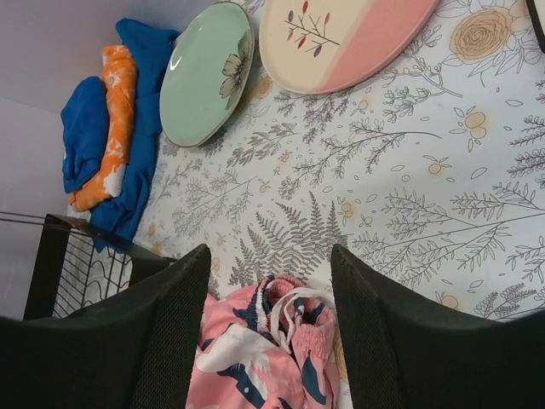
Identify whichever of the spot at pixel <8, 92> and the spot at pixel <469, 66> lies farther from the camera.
the spot at pixel <8, 92>
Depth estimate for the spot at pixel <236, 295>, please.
approx. 33.3 centimeters
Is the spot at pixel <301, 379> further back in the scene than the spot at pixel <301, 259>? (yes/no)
no
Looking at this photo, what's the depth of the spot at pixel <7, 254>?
approx. 72.4 centimeters
